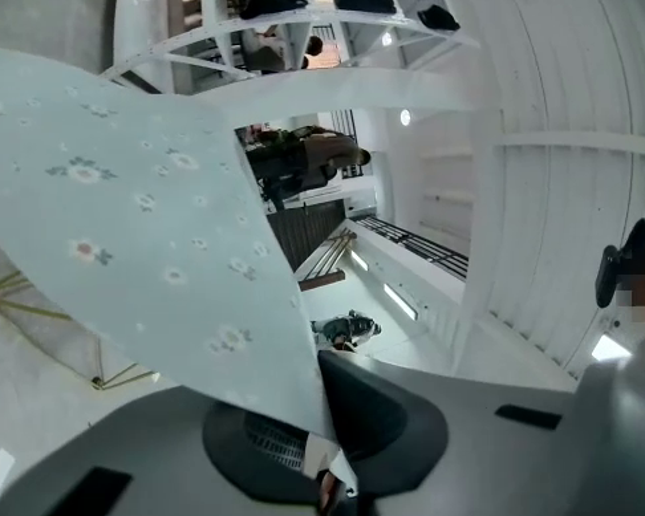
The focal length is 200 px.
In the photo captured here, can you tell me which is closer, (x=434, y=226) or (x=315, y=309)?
(x=315, y=309)

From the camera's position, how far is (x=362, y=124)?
659.4cm

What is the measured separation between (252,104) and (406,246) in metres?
4.54

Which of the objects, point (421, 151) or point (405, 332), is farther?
point (421, 151)

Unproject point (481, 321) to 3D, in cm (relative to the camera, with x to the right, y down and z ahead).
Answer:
(190.6, 76.5, 202.5)

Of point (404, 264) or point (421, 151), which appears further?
point (421, 151)

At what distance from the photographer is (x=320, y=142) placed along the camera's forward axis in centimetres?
184.3

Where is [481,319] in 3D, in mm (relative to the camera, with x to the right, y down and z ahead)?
(1927, 742, 2053)

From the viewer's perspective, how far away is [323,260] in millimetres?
4555

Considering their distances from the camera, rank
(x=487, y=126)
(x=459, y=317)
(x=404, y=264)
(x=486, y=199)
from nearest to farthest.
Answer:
(x=487, y=126) → (x=486, y=199) → (x=459, y=317) → (x=404, y=264)

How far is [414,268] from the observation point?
11.134 ft

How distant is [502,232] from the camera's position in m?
1.74

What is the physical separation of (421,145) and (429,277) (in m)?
5.72

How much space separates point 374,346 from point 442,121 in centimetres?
662.6

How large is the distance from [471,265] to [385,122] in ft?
23.19

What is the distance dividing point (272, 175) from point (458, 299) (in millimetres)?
2764

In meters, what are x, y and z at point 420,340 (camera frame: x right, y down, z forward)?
(1.816, 1.529, 3.415)

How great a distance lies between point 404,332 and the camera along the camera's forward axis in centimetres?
367.7

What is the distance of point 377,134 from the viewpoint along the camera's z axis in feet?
22.58

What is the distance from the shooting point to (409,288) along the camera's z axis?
151.59 inches

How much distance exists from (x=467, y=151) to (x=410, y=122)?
257.8 centimetres

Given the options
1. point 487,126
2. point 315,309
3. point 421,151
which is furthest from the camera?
point 421,151

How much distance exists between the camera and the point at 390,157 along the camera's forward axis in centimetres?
692.1
